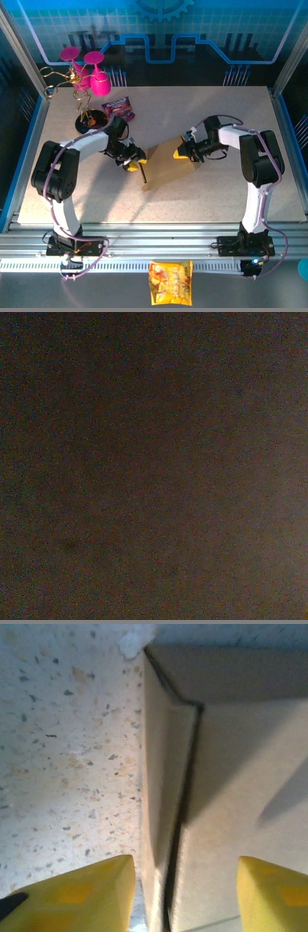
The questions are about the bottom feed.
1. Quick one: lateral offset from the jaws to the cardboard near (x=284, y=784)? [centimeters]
3.3 right
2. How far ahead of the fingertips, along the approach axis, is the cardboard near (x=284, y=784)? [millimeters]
7
